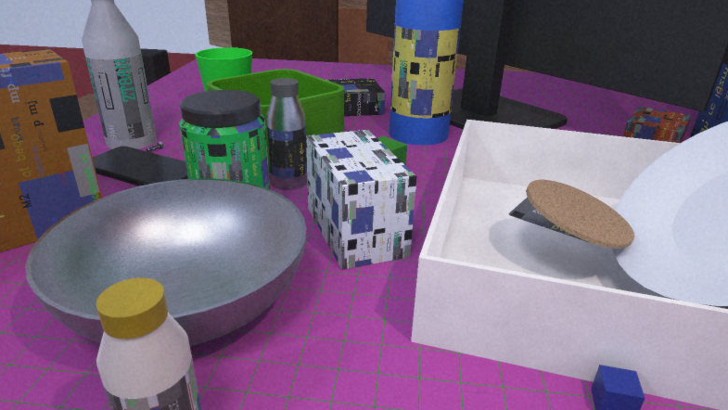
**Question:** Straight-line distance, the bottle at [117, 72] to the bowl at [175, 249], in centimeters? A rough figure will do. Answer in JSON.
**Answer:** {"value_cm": 31}

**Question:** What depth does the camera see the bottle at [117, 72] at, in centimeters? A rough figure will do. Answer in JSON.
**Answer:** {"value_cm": 63}

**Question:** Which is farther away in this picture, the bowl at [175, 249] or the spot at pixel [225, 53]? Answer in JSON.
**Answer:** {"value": "spot at pixel [225, 53]"}

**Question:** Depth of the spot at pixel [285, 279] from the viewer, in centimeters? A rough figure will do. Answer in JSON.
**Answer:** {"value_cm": 35}

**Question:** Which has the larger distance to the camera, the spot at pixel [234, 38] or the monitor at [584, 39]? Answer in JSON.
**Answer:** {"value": "spot at pixel [234, 38]"}

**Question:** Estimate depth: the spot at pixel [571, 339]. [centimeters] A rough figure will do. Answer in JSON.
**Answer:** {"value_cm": 34}

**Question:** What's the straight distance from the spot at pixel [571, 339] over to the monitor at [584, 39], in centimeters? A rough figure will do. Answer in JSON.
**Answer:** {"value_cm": 49}

